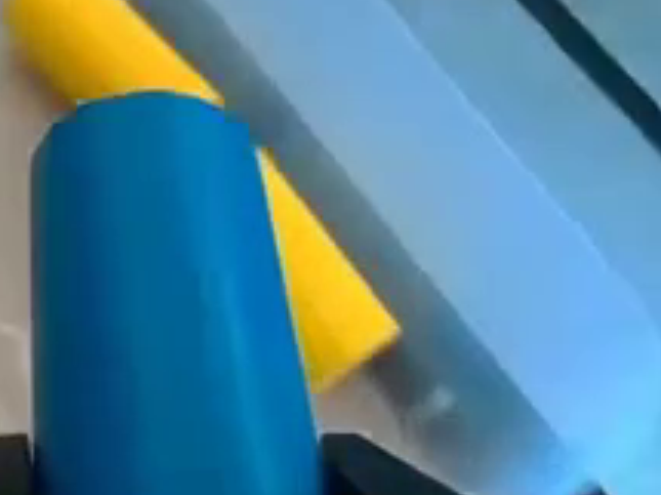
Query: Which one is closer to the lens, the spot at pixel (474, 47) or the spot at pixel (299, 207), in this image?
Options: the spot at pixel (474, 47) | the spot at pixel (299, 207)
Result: the spot at pixel (299, 207)
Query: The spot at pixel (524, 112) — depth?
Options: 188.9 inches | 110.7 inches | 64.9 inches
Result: 64.9 inches
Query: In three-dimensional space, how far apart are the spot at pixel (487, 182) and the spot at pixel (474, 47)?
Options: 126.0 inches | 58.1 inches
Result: 58.1 inches
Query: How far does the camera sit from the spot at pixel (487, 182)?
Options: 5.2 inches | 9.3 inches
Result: 9.3 inches
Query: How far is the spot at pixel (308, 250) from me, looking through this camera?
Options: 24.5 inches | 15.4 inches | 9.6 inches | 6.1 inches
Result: 9.6 inches
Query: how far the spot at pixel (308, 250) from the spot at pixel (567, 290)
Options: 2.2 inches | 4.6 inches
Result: 2.2 inches
